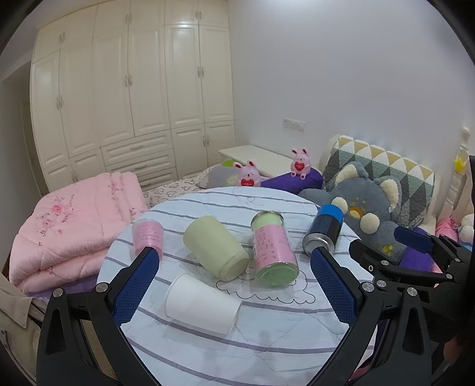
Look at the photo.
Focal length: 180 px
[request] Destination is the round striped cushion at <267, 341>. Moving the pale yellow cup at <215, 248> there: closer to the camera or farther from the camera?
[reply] Closer.
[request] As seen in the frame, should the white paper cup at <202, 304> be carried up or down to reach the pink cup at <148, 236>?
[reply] Up.
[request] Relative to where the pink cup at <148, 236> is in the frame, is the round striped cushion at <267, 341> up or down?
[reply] Down.
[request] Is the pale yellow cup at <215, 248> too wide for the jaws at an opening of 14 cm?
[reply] Nope.
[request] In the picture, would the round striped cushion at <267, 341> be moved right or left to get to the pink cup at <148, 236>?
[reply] Left.
